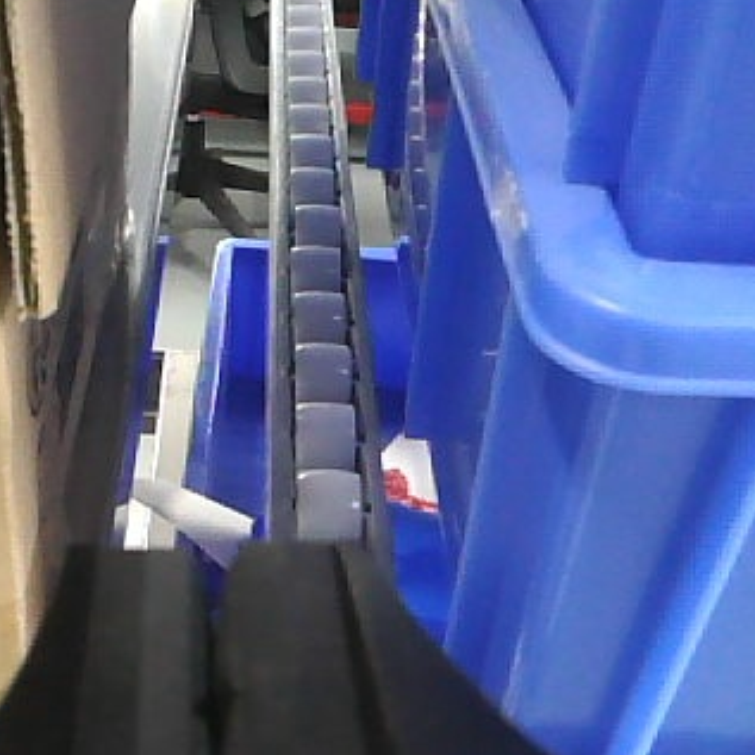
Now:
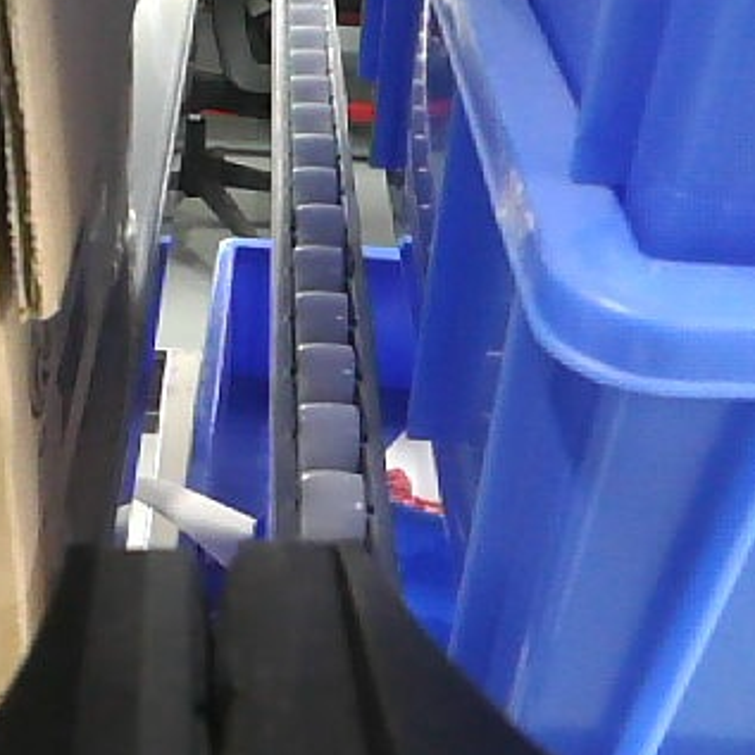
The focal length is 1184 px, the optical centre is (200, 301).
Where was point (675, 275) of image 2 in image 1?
[666, 274]
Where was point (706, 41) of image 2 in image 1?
[697, 43]
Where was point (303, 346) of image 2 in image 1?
[301, 346]
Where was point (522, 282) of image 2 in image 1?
[516, 281]
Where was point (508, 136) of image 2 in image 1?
[502, 137]
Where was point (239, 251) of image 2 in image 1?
[237, 251]
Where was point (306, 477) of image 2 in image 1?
[302, 476]
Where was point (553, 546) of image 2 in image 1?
[548, 543]
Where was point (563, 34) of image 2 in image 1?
[557, 35]
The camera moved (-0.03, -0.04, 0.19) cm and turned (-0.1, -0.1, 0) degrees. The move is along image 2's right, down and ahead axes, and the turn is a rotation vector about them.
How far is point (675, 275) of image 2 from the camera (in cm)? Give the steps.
Same point in image 1: (666, 274)
Lens distortion: small
Without the rotation = (666, 274) rotated by (0.1, 0.1, 0) degrees = (668, 272)
Parallax in x = 668 - 675 = -7 px, too small to triangulate
Depth by eye ~ 20.1 cm
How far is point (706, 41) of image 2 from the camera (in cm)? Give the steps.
Same point in image 1: (697, 43)
Lens distortion: small
Without the rotation = (697, 43) rotated by (0.1, 0.1, 0) degrees = (700, 41)
Parallax in x = 700 - 706 = -6 px, too small to triangulate
Depth by eye ~ 19.2 cm
